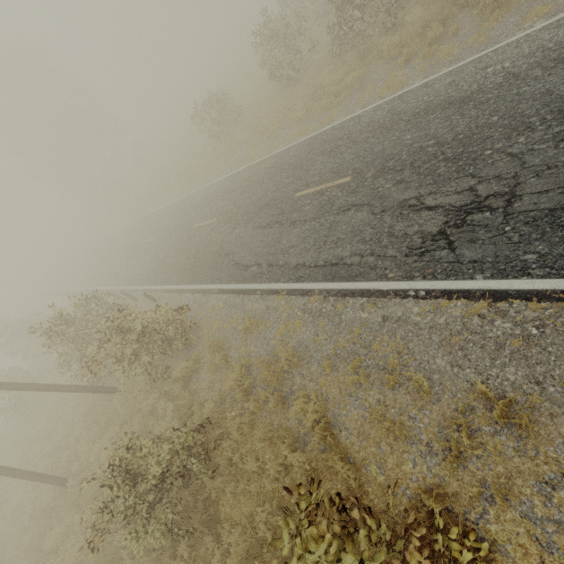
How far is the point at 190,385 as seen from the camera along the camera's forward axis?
9.29m

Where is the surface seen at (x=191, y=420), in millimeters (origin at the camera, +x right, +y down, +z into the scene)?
(-2630, 4033, 8287)

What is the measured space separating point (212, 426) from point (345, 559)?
18.7ft

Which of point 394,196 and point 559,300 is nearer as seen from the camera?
point 559,300

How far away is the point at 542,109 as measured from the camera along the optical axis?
5841 mm

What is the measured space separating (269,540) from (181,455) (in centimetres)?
245

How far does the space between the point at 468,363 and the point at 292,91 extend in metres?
17.8

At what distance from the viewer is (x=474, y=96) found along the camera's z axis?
23.7ft

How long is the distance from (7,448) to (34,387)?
36.7 feet

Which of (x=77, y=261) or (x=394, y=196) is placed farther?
(x=77, y=261)

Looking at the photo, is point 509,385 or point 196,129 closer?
point 509,385

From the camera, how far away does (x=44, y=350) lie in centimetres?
2143

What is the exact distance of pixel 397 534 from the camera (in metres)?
4.36

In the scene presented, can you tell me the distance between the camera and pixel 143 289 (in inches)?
630

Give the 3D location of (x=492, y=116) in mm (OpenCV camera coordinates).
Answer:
(4770, -3756, 6543)

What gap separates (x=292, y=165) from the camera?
11.7 metres

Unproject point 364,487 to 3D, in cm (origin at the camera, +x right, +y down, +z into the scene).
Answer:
(140, 350, 488)

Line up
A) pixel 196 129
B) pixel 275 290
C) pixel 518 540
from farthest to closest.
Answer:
pixel 196 129
pixel 275 290
pixel 518 540

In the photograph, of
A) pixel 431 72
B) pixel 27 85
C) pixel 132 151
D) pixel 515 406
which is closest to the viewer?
pixel 515 406

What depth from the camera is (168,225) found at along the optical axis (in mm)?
18606

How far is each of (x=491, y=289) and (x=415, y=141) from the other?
15.8 ft

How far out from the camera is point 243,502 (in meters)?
6.24

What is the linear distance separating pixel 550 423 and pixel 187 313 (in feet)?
35.1
